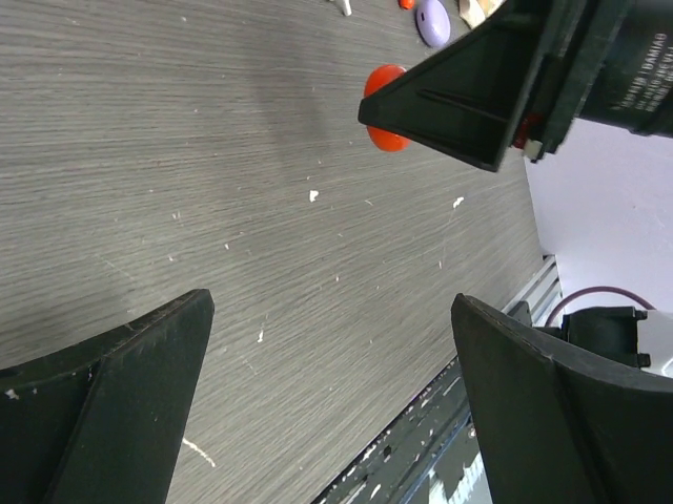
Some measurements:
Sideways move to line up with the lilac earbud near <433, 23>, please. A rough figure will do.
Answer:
Right: 10 cm
